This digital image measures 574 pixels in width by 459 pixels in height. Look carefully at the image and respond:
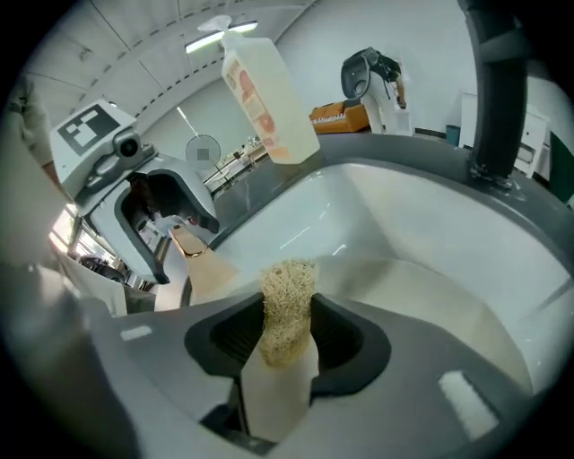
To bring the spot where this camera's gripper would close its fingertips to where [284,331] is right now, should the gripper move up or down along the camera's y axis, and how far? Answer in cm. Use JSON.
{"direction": "down", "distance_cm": 2.6}

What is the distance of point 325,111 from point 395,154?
11.243 ft

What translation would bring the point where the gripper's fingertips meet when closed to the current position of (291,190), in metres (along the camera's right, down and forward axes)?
(0.009, -0.108, 0.094)

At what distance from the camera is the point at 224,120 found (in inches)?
112.60

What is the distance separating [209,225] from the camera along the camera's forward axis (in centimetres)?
12.6

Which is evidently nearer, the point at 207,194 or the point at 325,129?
the point at 207,194

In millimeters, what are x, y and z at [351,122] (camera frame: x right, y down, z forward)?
(1064, -1803, 1881)

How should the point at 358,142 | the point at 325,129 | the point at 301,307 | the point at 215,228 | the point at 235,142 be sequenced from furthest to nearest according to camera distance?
the point at 235,142, the point at 325,129, the point at 358,142, the point at 215,228, the point at 301,307

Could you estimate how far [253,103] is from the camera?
174mm

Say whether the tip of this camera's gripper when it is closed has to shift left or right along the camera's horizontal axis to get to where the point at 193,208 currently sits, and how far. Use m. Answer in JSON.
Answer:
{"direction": "left", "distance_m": 0.093}

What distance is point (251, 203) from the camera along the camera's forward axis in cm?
21.7

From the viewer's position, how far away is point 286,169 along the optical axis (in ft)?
0.782

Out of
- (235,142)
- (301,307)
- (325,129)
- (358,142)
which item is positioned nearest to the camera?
(301,307)

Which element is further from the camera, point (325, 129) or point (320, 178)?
point (325, 129)

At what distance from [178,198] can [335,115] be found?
3178 millimetres

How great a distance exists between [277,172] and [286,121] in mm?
94

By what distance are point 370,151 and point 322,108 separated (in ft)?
11.855

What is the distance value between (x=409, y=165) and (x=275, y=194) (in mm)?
182

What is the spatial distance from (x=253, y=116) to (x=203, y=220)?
0.672 feet

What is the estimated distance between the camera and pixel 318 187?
0.211 m

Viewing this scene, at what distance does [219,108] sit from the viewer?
2.602 meters

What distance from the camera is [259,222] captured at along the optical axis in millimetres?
201

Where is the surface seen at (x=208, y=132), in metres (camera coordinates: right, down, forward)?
(-2.182, -2.542, 2.888)

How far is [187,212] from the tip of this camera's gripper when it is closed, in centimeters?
13.1

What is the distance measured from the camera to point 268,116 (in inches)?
6.99

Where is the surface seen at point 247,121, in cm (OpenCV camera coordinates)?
(-118.0, -292.2, 311.7)

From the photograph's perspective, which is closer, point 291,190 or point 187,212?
point 187,212
